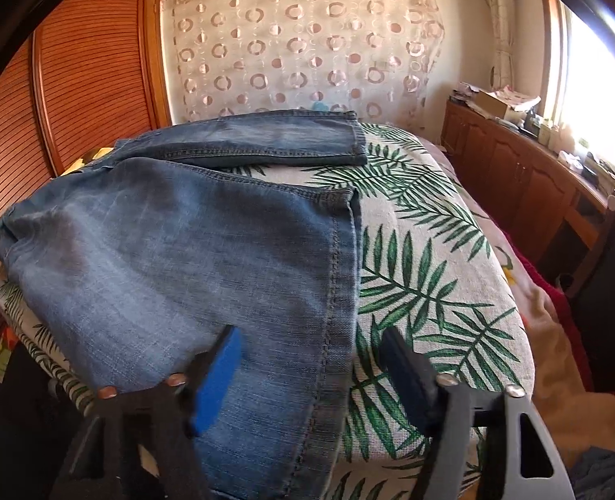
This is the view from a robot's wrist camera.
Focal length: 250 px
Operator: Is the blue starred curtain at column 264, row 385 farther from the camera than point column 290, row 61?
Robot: Not visible
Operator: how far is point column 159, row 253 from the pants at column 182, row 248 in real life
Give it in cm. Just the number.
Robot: 1.7
